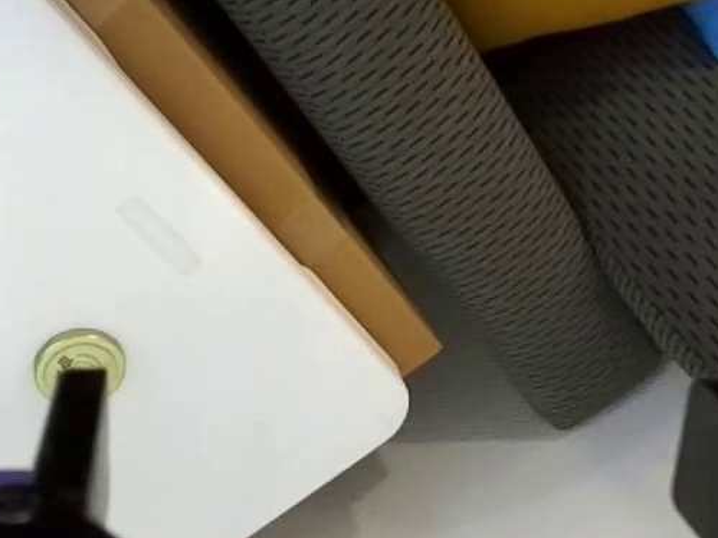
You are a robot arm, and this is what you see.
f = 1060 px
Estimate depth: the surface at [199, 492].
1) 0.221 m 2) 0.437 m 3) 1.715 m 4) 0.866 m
4)
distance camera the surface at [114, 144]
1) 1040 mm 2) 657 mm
2)
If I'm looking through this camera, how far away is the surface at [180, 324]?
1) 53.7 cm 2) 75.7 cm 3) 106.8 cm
2)
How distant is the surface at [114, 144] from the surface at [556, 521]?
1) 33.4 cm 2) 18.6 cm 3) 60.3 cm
3)
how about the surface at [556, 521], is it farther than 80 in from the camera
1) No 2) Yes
1)
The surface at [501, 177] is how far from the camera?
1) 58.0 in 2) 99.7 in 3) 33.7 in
3)
